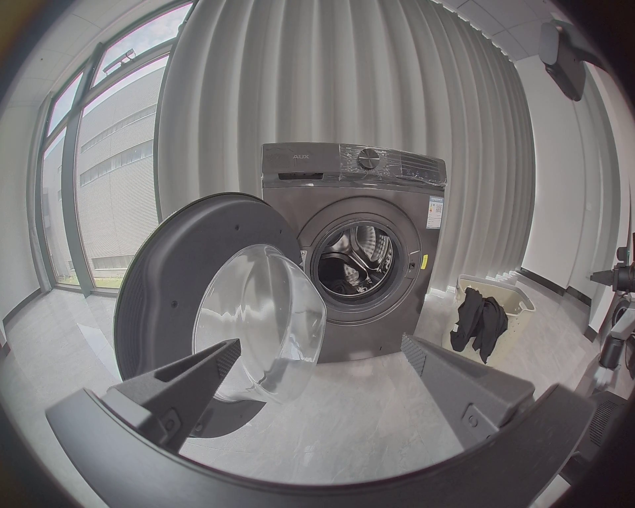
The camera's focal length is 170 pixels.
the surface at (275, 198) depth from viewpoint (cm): 45
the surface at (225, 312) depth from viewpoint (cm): 21
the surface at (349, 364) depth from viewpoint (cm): 68
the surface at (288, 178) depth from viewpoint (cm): 44
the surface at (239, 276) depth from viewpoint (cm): 24
